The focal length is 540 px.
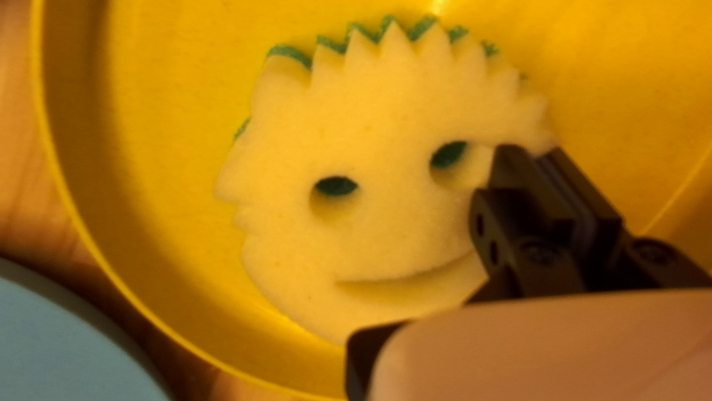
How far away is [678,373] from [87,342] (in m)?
0.20

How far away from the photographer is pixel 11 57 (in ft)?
0.53

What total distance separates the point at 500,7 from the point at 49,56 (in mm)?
137

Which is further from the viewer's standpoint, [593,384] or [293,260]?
[293,260]

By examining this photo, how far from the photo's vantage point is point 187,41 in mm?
164

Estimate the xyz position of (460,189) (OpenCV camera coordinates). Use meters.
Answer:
(0.030, -0.003, 0.160)

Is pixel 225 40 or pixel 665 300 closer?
pixel 665 300

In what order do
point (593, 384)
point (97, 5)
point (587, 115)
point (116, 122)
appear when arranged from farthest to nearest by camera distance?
point (587, 115) → point (116, 122) → point (97, 5) → point (593, 384)

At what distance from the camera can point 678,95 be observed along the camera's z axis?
0.665 ft

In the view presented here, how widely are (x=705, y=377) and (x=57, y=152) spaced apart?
155 millimetres

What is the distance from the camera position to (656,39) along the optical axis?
192mm

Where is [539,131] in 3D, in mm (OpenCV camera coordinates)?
(51, -19, 155)

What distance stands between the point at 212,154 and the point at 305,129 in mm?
49

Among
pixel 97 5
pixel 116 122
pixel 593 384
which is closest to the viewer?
pixel 593 384

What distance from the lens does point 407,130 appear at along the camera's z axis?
15.0 centimetres

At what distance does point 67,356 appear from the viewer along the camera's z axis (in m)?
0.21

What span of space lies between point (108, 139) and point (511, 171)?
0.12m

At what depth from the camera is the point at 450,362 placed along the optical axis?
0.237 ft

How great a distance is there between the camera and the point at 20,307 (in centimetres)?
19.5

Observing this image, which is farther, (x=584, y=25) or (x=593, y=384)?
(x=584, y=25)

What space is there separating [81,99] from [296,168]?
2.67 inches

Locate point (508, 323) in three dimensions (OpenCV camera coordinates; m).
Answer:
(0.021, 0.017, 0.078)

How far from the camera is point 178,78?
0.17 metres
